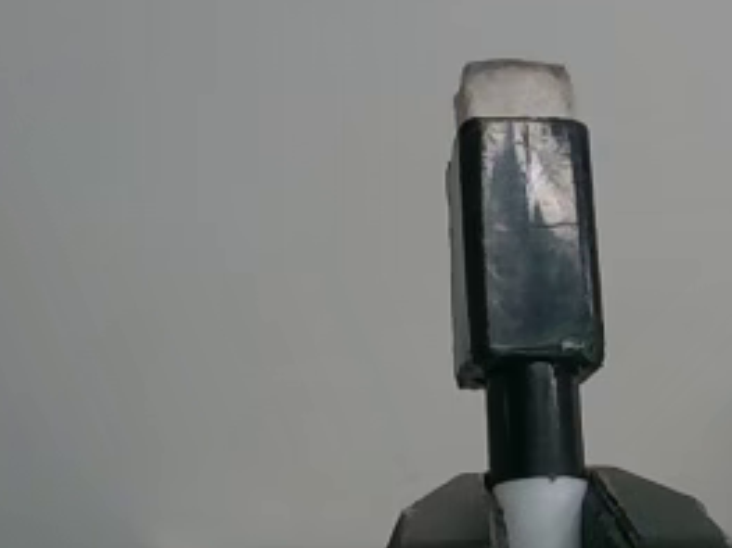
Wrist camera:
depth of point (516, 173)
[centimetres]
Maybe 10.8 centimetres.
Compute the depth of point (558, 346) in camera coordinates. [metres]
Approximately 0.100 metres.
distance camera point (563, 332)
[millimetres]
It's about 101 millimetres away.
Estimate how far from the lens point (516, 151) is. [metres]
Approximately 0.109 metres.
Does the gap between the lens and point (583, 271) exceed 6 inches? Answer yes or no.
No.
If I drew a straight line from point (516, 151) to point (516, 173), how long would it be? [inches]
Somewhere around 0.1 inches.
